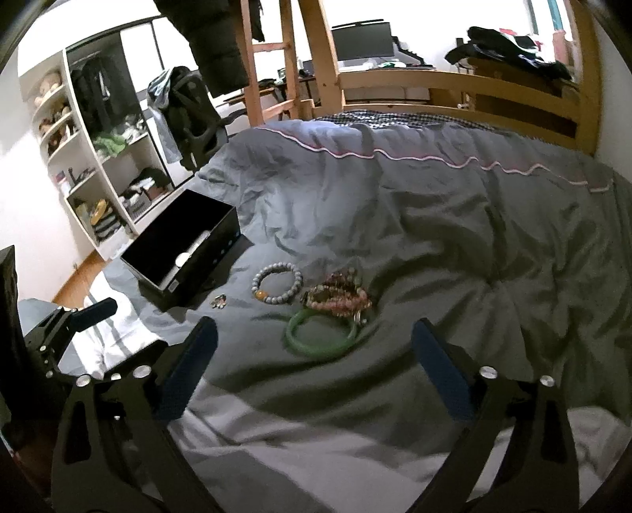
Operator: Work out which of the surface at [353, 459] and the surface at [309, 282] is closer to the camera. Answer in a sentence.
Robot: Of the surface at [353, 459] and the surface at [309, 282], the shallower in depth is the surface at [353, 459].
Operator: Seen from the camera, which is farther off, the surface at [136, 206] or the surface at [113, 283]? Answer in a sentence.
Robot: In terms of distance to the camera, between the surface at [136, 206] and the surface at [113, 283] the larger belongs to the surface at [136, 206].
Operator: How distant is the surface at [384, 299] from the surface at [136, 206]? Report lengths in mm. Reply in plain English.
Robot: Straight-line distance, the surface at [136, 206] to the surface at [384, 299]: 2298 mm.
